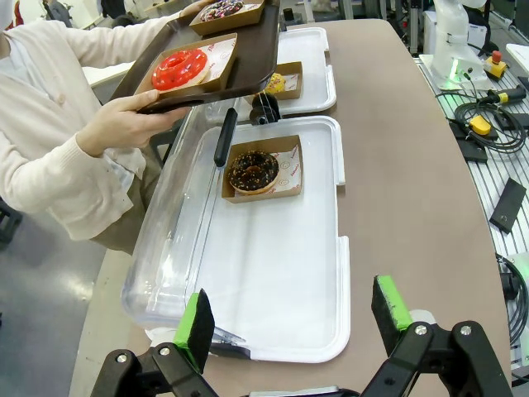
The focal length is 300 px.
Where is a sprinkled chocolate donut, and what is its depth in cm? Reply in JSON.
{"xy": [252, 174], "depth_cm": 53.0}
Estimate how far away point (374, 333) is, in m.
0.360
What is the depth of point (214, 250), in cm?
48.7
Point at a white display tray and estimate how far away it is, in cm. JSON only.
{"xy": [270, 268], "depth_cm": 44.6}
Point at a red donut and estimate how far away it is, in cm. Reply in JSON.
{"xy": [183, 69], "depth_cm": 37.8}
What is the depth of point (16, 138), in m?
0.413
